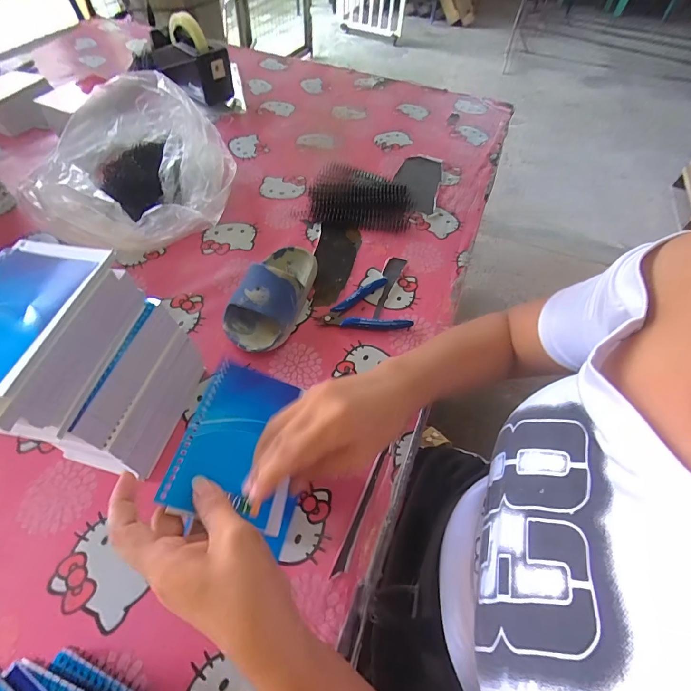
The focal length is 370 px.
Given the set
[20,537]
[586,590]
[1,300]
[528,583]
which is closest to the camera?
[586,590]

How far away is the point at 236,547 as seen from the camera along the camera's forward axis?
0.709ft

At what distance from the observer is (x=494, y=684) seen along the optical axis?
0.633ft

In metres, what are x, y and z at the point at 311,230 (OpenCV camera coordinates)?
(-0.054, -0.181, 0.580)

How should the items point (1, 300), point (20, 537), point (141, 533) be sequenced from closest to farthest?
point (141, 533) → point (1, 300) → point (20, 537)

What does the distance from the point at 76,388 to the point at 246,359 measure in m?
0.195

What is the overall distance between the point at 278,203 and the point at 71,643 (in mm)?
590

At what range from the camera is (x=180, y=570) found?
0.208 m

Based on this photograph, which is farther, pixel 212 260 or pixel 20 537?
pixel 212 260

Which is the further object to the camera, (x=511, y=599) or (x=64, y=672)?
(x=64, y=672)

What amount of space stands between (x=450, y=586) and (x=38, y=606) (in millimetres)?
343

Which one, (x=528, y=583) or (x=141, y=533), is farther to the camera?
(x=141, y=533)

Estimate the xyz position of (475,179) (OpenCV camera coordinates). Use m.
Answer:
(0.242, -0.309, 0.682)

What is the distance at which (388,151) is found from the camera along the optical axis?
2.397 ft

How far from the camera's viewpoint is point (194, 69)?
76.3cm

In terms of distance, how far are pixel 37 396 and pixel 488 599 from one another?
31.1 cm

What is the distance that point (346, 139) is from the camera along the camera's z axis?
0.717 m

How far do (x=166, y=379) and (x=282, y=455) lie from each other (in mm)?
195

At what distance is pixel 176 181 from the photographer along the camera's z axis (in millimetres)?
565

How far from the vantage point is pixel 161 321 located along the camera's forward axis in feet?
1.131

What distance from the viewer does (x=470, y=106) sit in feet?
2.785

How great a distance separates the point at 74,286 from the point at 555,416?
1.163 feet

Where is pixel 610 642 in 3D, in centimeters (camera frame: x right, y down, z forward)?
(11.5, 12.9, 15.9)
